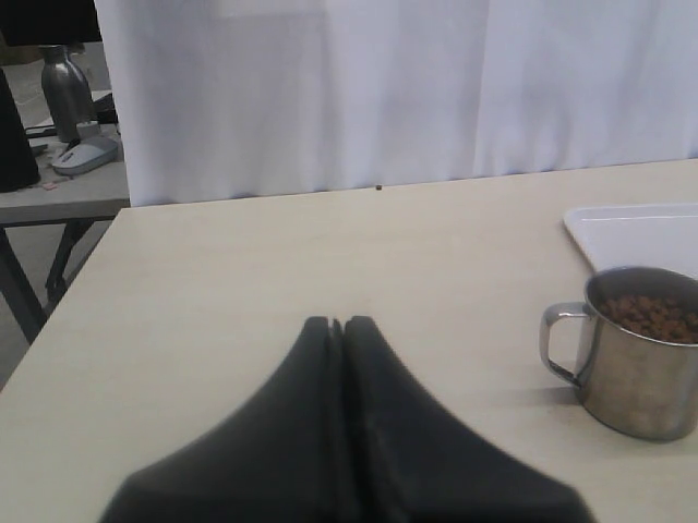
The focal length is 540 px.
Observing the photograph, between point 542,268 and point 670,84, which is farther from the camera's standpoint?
point 670,84

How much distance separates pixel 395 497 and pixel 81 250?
3.550 feet

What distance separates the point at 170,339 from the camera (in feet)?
1.46

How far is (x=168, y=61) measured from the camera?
58.3 cm

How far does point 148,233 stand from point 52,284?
0.46 metres

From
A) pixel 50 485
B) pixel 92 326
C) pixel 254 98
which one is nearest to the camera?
pixel 50 485

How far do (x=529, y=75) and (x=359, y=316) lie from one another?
1.211ft

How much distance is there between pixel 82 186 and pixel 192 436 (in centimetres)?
52.8

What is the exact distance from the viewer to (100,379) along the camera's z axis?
0.41m

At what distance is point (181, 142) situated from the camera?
0.63 metres

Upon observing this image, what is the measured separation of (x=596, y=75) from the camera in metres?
0.64

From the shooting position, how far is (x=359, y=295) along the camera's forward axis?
48.2 centimetres

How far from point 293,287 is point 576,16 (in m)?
0.43

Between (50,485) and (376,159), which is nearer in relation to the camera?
(50,485)

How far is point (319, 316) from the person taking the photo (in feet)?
1.49

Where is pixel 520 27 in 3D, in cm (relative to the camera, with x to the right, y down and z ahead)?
(19.2, -23.1, 59.9)

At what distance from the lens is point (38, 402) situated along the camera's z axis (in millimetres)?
392

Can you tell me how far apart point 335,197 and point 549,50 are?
29.7 centimetres

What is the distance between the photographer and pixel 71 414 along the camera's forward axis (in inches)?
14.94

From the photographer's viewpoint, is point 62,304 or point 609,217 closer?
point 62,304

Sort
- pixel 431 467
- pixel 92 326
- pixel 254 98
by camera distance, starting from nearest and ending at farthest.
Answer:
1. pixel 431 467
2. pixel 92 326
3. pixel 254 98

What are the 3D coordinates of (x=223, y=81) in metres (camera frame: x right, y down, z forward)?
(-0.137, -0.173, 0.597)

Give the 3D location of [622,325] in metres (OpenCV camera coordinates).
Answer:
(0.168, 0.054, 0.331)
